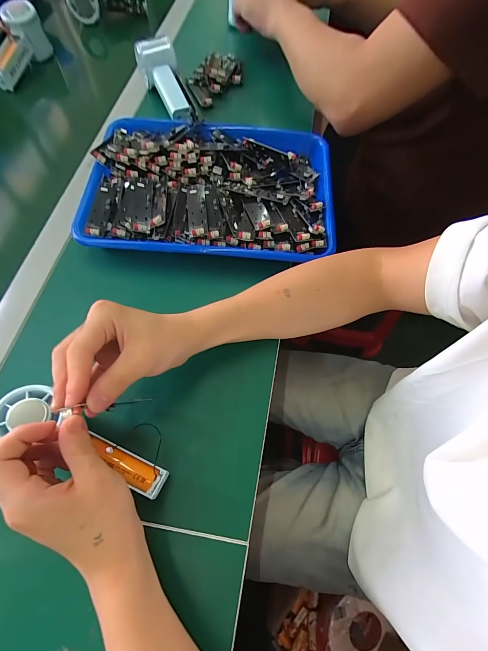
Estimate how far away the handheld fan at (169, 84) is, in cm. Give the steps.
Endpoints: (149, 39), (177, 120)
True span: about 14.2 cm
Span in the image = sqrt((177 - 149)^2 + (120 - 39)^2) = 86 px
Focal length: about 300 px
Depth = focal length * true span / span in the image = 300 * 14.2 / 86 = 49.5 cm
